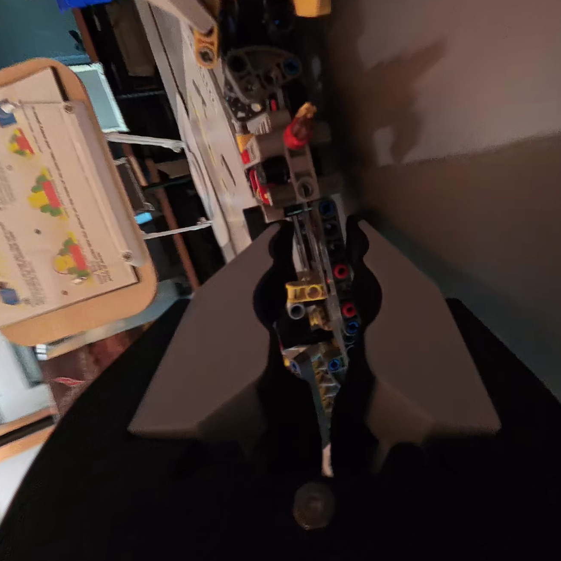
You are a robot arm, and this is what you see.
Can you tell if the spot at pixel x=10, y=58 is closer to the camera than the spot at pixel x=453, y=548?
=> no
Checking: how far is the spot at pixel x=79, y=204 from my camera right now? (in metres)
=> about 0.479 m
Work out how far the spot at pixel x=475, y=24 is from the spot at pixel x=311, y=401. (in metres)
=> about 0.136 m
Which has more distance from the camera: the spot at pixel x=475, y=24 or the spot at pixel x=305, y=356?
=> the spot at pixel x=305, y=356
